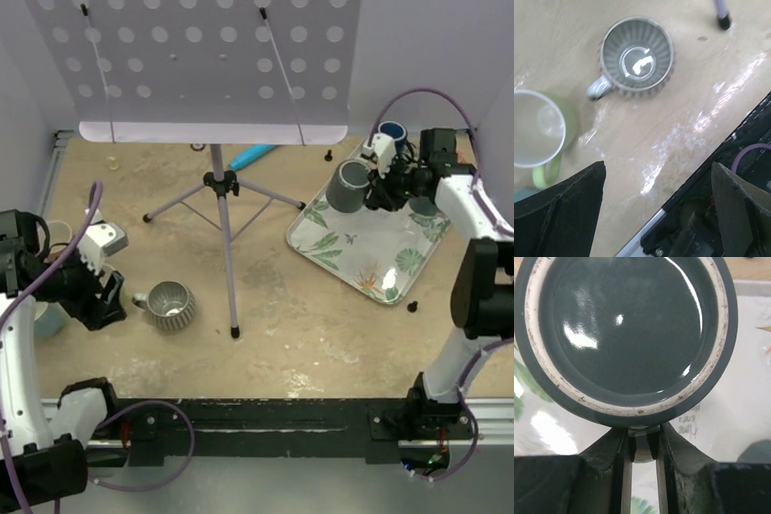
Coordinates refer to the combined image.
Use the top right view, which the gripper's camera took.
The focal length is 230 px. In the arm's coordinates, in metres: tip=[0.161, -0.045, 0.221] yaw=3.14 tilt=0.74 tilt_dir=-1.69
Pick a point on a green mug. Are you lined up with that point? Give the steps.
Green mug: pixel (526, 128)
Spot straight below the gripper: (648, 131)
Gap right in the picture ≈ -0.164 m
Gap up in the picture ≈ 0.009 m
Picture right, in the arm's axes = (cos(yaw), sin(yaw)) = (cos(3.14), sin(3.14)) = (-1.000, 0.002)
Picture up, in the arm's axes = (-sin(yaw), cos(yaw)) = (-0.002, -1.000)
Move = gap right × picture right + gap up × picture up = -0.164 × (-1.000, 0.002) + 0.009 × (-0.002, -1.000) = (0.164, -0.009) m
Goal = tip + move = (0.161, -0.045) + (0.164, -0.009) = (0.325, -0.054) m
Length of the move = √(0.164² + (-0.009)²) = 0.164 m
Lined up (within 0.02 m)? 0.164 ≥ 0.02, so no
